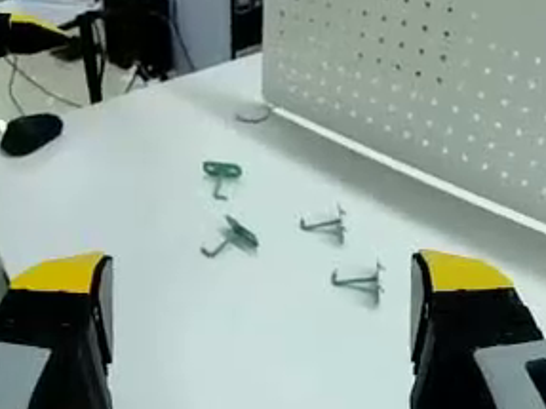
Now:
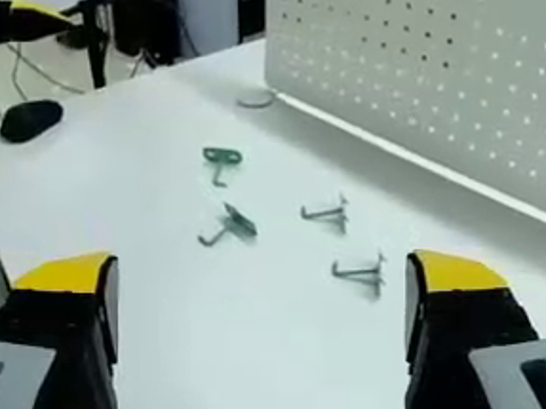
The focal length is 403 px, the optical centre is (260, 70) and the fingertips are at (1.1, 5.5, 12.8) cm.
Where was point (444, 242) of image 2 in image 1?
[442, 248]
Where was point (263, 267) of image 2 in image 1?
[264, 277]
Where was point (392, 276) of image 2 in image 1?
[392, 282]
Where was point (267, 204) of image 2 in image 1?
[267, 216]
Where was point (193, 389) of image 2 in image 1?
[197, 396]
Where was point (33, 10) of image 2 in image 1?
[32, 24]
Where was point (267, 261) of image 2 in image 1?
[268, 272]
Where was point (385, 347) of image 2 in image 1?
[384, 352]
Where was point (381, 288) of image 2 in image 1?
[380, 295]
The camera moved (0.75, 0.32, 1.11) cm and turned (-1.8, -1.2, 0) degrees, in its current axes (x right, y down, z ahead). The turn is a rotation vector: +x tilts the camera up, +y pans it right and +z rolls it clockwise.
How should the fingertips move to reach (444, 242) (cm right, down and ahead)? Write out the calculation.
Match in image 1: (442, 248)
Lens distortion: too large to triangulate
Depth by eye ≈ 31.9 cm
Right of the camera ≈ 17.0 cm
Down from the camera ≈ 15.9 cm
Offset = (right, down, depth) - fingertips = (17.0, 15.9, 31.9) - (1.1, 5.5, 12.8) = (15.9, 10.4, 19.1) cm
Between the fingers? no
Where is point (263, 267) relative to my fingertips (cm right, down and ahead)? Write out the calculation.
Match in image 1: (264, 277)
Lens distortion: too large to triangulate
Depth by eye ≈ 30.6 cm
Right of the camera ≈ 0.3 cm
Down from the camera ≈ 16.4 cm
Offset = (right, down, depth) - fingertips = (0.3, 16.4, 30.6) - (1.1, 5.5, 12.8) = (-0.8, 10.9, 17.8) cm
Between the fingers? no
